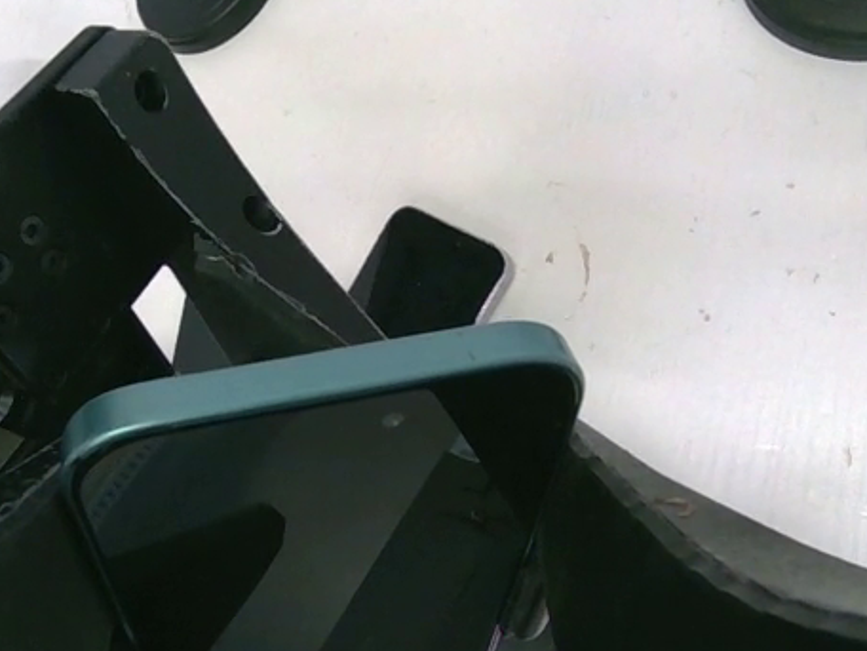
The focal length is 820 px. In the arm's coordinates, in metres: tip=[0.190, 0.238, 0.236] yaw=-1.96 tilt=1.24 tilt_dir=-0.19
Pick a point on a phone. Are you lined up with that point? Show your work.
Phone: at (295, 512)
Spot straight below the gripper: (622, 511)
Offset right in the image ≈ 0.009 m, after correcting for the viewing angle (in raw pixels, the point is left of the landing spot)
Offset up in the image ≈ -0.018 m
Image right, in the arm's axes = (cos(yaw), sin(yaw)) = (cos(-1.96), sin(-1.96)) = (-0.379, -0.925)
Image up, in the arm's axes = (-sin(yaw), cos(yaw)) = (0.925, -0.379)
Move = offset right × image right + offset up × image up = 0.009 × (-0.379, -0.925) + (-0.018) × (0.925, -0.379) = (-0.020, -0.002) m
Goal = tip + move = (0.190, 0.238) + (-0.020, -0.002) = (0.170, 0.236) m
Distance to move = √((-0.020)² + (-0.002)²) = 0.02010 m
Lined up (within 0.02 m)? 0.02010 ≥ 0.02, so no
